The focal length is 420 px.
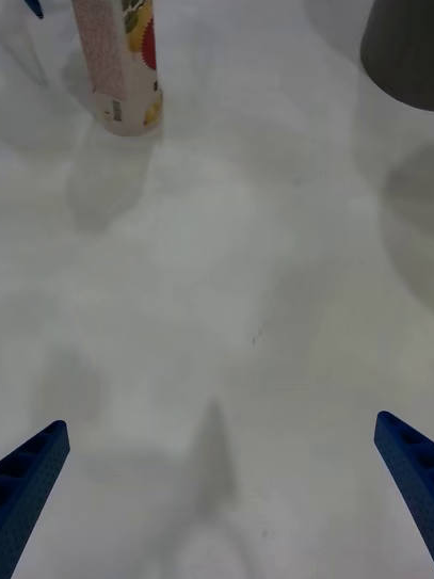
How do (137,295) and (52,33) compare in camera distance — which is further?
(52,33)

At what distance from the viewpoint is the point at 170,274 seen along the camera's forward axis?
0.352 metres

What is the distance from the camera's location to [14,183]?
0.372 metres

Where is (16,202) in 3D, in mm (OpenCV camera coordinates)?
(-173, -75, 364)

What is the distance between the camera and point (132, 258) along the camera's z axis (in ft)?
1.163

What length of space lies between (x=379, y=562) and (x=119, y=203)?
0.349 metres

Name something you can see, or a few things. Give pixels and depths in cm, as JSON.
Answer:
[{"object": "yellow-orange label", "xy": [123, 46], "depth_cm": 32.1}]

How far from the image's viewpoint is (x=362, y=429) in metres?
0.320

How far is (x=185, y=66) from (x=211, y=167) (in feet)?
0.456

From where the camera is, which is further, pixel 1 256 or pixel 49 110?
pixel 49 110

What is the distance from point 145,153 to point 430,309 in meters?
0.300

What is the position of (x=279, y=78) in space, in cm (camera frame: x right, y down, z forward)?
(7.0, -23.4, 47.4)

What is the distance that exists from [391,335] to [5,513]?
329 millimetres

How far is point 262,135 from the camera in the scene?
0.434 meters

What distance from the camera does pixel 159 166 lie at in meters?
0.400

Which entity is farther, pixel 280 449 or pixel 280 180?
pixel 280 180

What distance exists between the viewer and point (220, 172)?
0.406m

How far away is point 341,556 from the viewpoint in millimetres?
282
